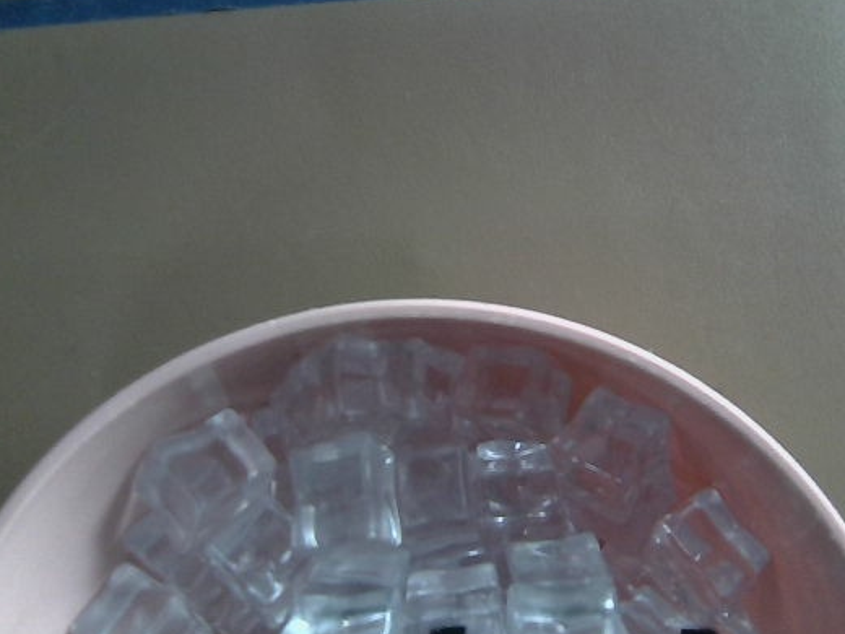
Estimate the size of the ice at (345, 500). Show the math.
True size ≈ 2.5 cm
Edge pixels: (341, 437), (349, 541)
Apparent size = sqrt((349 - 341)^2 + (541 - 437)^2) = 104 px
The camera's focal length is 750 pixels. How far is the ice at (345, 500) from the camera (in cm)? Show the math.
Depth = focal length * true size / apparent size = 750 * 2.5 / 104 = 18.0 cm
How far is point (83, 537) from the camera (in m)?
0.179
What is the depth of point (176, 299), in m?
0.246
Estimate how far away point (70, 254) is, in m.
0.246
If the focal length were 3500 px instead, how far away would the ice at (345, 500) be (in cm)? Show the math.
Depth = focal length * true size / apparent size = 3500 * 2.5 / 104 = 84.1 cm
